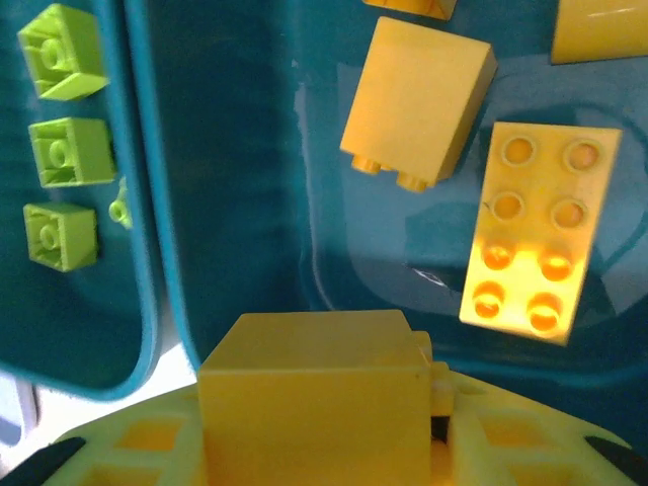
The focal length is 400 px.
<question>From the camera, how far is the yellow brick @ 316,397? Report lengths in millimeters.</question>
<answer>63 mm or so.</answer>
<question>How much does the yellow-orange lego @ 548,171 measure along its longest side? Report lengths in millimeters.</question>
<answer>I'd guess 63 mm.</answer>
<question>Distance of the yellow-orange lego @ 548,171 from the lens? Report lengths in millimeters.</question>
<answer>Roughly 111 mm.</answer>
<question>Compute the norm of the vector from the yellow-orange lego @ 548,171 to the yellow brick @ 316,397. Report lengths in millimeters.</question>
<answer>That's roughly 92 mm.</answer>
